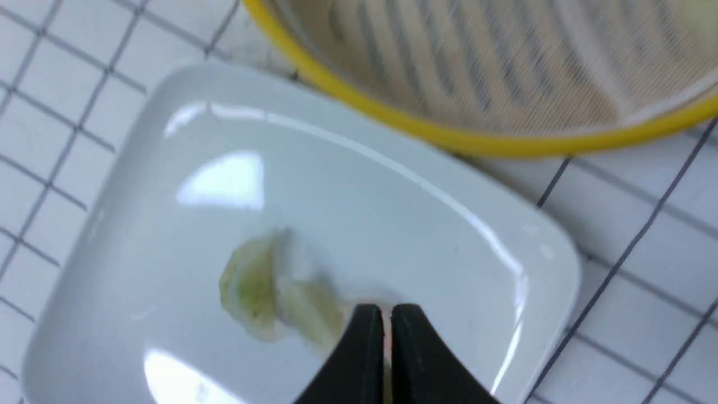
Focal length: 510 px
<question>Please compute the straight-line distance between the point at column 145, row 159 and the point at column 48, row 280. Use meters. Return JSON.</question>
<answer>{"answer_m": 0.097}</answer>
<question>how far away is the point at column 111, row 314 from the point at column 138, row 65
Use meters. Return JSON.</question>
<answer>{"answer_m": 0.141}</answer>
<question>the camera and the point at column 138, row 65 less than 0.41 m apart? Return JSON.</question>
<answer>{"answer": true}</answer>
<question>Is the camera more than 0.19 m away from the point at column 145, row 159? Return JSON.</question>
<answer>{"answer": true}</answer>
